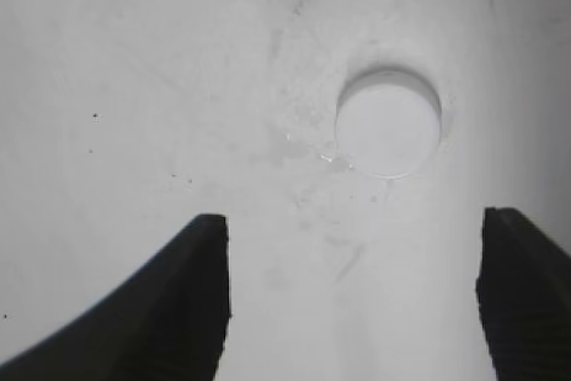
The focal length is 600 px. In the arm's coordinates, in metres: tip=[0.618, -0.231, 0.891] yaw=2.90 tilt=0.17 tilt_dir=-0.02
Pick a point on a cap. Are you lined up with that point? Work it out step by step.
Cap: at (388, 123)
Going straight down, the gripper lands at: (398, 71)
Offset right in the picture ~ -0.002 m
Offset up in the picture ~ -0.020 m
Picture right, in the arm's axes = (cos(yaw), sin(yaw)) = (cos(2.90), sin(2.90)) = (-0.971, 0.239)
Picture up, in the arm's axes = (-sin(yaw), cos(yaw)) = (-0.239, -0.971)
Move = offset right * picture right + offset up * picture up = -0.002 * (-0.971, 0.239) + (-0.020) * (-0.239, -0.971) = (0.007, 0.019) m
New position = tip + move = (0.618, -0.231) + (0.007, 0.019) = (0.625, -0.212) m
Distance to move = sqrt(0.007**2 + 0.019**2) = 0.02025 m
Lined up (within 0.02 m)? 0.02025 >= 0.02, so no
